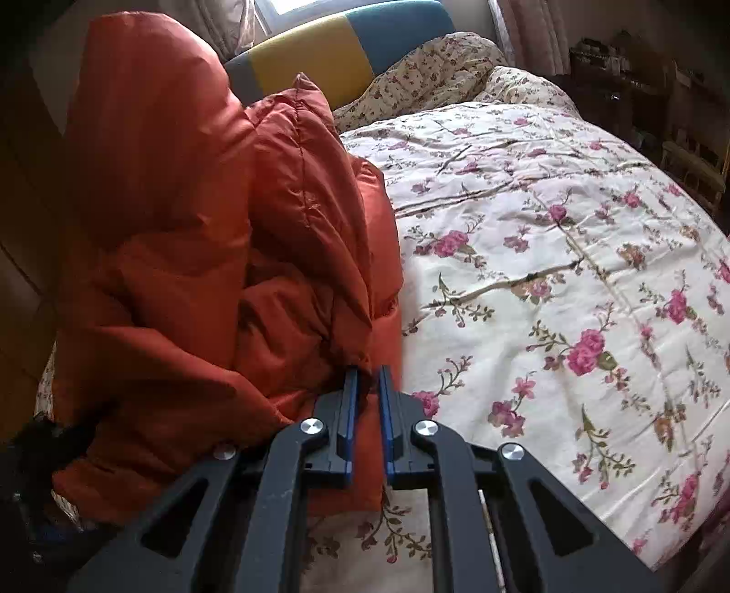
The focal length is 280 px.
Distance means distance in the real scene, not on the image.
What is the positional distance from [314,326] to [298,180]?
5.7 cm

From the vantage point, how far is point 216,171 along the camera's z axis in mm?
78

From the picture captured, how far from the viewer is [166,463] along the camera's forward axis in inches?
2.38

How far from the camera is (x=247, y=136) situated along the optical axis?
87 mm

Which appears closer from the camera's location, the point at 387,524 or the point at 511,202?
the point at 387,524

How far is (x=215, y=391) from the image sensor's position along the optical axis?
0.068 meters

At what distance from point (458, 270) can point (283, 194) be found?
128 millimetres

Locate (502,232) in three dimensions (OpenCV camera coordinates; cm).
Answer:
(10.5, -5.4, 19.0)

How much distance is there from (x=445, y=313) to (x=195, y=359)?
0.449 ft

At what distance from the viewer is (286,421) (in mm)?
82

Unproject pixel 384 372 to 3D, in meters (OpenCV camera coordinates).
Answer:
(0.008, 0.028, 0.110)

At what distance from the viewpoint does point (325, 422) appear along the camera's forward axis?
0.257 feet

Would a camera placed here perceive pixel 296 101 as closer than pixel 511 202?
Yes

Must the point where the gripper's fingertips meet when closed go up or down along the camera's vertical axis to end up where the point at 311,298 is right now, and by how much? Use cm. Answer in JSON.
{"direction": "up", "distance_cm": 3.8}

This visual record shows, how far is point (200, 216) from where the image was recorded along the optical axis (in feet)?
0.245

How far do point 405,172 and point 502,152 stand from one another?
119 millimetres

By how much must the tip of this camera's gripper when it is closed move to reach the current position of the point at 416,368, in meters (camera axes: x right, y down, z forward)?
(0.027, -0.001, 0.019)

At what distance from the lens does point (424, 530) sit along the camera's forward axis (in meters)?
0.089

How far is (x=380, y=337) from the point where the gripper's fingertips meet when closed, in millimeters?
22

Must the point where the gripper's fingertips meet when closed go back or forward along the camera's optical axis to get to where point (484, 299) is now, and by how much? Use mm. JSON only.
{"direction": "forward", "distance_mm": 32}

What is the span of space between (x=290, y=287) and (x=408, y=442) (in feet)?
0.223

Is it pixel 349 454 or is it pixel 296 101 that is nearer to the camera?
pixel 349 454

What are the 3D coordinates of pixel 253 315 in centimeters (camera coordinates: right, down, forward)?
(-3.9, 0.4, 9.3)

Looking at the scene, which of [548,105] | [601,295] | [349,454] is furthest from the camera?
[548,105]

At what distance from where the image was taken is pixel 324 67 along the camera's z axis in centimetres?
70.9

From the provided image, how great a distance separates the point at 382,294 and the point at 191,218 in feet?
0.329

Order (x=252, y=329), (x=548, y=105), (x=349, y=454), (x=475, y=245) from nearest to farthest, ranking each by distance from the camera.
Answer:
(x=349, y=454)
(x=252, y=329)
(x=475, y=245)
(x=548, y=105)
